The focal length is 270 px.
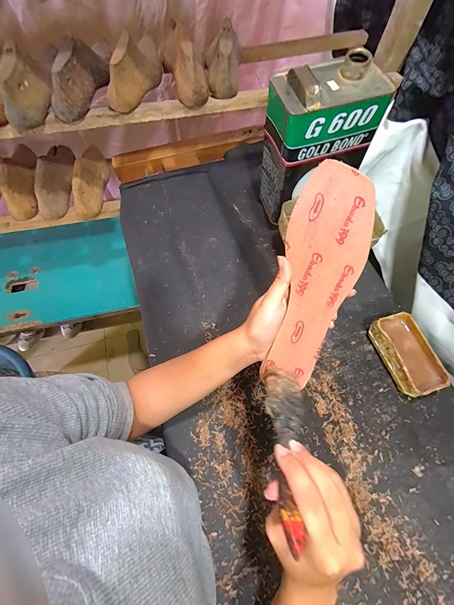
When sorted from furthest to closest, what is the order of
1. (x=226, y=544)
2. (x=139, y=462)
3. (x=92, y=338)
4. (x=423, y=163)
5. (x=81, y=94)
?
1. (x=92, y=338)
2. (x=423, y=163)
3. (x=81, y=94)
4. (x=226, y=544)
5. (x=139, y=462)

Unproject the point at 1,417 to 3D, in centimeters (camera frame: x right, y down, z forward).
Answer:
(-15.9, 8.1, 19.2)

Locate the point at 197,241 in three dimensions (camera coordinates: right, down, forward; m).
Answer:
(-0.063, -0.129, 0.576)

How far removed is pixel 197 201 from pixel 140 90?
0.220 meters

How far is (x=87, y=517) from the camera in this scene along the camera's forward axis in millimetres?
194

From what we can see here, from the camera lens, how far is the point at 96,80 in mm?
486

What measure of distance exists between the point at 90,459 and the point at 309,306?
25.0 centimetres

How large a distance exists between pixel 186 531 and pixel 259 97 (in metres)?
0.656

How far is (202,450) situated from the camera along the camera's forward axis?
403 mm

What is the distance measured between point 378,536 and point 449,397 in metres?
0.239

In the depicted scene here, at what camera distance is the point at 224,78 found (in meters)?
0.469

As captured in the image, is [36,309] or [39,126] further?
[36,309]

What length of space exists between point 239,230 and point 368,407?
1.394 ft

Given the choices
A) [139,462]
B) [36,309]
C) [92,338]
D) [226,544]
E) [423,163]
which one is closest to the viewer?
[139,462]

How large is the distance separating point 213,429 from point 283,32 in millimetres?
1133

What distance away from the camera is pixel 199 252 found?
56.7 centimetres

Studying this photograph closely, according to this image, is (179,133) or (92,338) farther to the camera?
(92,338)

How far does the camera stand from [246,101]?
1.668 feet

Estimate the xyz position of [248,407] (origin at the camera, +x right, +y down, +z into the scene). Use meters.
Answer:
(0.035, 0.166, 0.432)

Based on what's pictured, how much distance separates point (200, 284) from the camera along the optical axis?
536 mm

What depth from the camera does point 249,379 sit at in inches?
17.66

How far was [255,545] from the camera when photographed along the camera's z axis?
355mm

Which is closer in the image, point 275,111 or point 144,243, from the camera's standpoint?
point 275,111
